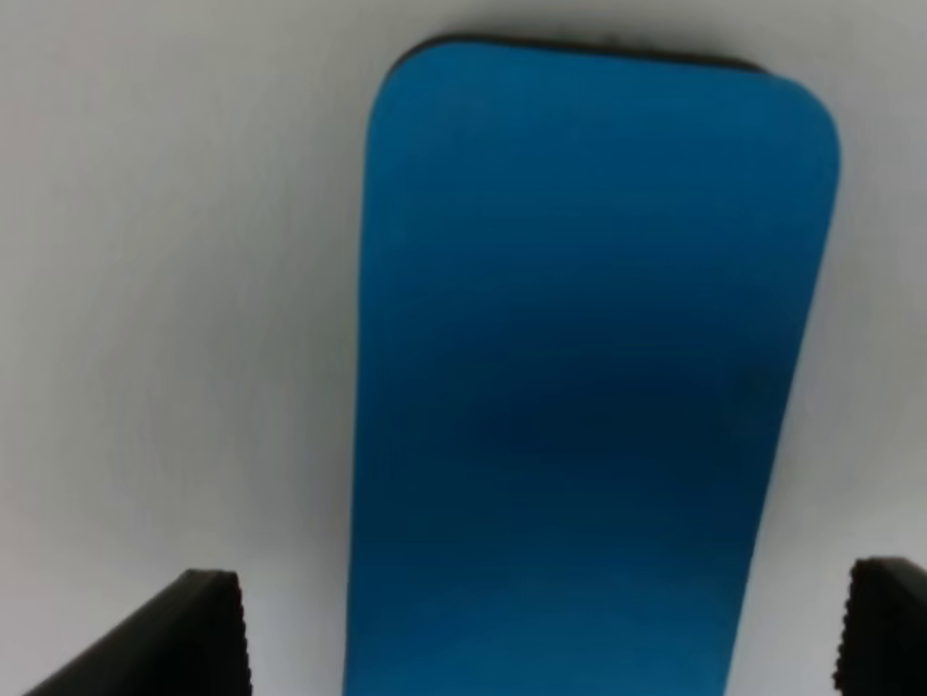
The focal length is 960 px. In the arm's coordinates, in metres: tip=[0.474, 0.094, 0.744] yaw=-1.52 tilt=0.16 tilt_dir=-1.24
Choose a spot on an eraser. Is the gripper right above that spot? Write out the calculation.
Eraser: pixel (582, 386)
Going straight down, the gripper lands at: (533, 562)
Error right in the image ≈ 0.006 m
Error up in the image ≈ 0.025 m
Image right, in the arm's axes = (cos(yaw), sin(yaw)) = (cos(-1.52), sin(-1.52)) = (0.051, -0.999)
Image up, in the arm's axes = (-sin(yaw), cos(yaw)) = (0.999, 0.051)
Move = error right * image right + error up * image up = 0.006 * (0.051, -0.999) + 0.025 * (0.999, 0.051) = (0.025, -0.005) m
Goal = tip + move = (0.474, 0.094) + (0.025, -0.005) = (0.499, 0.089) m
Distance to move = sqrt(0.025^2 + (-0.005)^2) = 0.025 m
Lined up (within 0.02 m)? 0.025 >= 0.02, so no
